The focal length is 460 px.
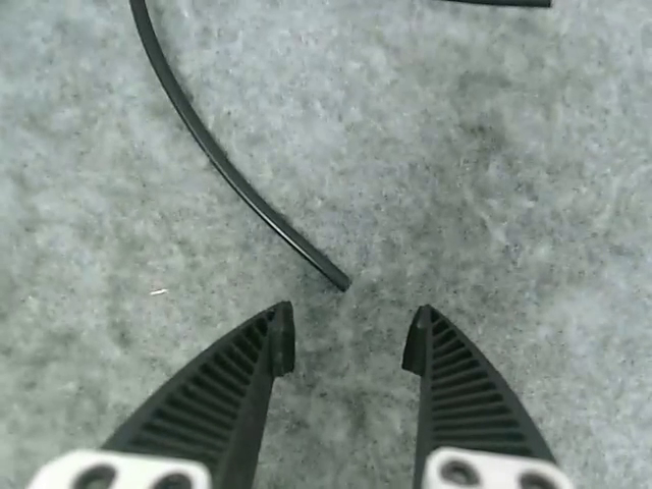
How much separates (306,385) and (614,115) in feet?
0.489

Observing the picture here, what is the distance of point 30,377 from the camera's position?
0.464ft

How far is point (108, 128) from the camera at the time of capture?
0.495 feet

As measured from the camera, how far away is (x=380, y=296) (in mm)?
157

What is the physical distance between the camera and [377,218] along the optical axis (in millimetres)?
159

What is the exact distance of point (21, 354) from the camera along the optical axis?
142mm

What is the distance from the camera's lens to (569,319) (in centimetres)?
16.4

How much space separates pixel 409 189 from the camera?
0.161 metres

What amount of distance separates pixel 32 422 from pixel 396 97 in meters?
0.158

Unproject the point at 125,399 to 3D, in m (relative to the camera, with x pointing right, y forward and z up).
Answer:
(-0.065, 0.145, -0.049)

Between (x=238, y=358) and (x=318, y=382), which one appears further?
(x=318, y=382)

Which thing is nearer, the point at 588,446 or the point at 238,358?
the point at 238,358

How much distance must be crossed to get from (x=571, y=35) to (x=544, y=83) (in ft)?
0.073

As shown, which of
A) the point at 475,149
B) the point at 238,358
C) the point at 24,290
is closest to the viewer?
the point at 238,358

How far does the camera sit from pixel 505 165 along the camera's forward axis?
16.5 centimetres

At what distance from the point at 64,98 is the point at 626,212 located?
199 millimetres

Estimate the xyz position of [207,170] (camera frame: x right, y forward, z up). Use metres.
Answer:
(-0.043, 0.154, 0.025)

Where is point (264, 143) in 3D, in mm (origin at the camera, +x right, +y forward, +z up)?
(-24, 156, 35)

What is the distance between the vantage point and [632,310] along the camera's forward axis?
0.546 ft

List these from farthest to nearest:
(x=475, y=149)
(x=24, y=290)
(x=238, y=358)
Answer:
(x=475, y=149) → (x=24, y=290) → (x=238, y=358)

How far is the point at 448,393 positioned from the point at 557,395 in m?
0.085

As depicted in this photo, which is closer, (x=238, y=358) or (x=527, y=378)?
(x=238, y=358)
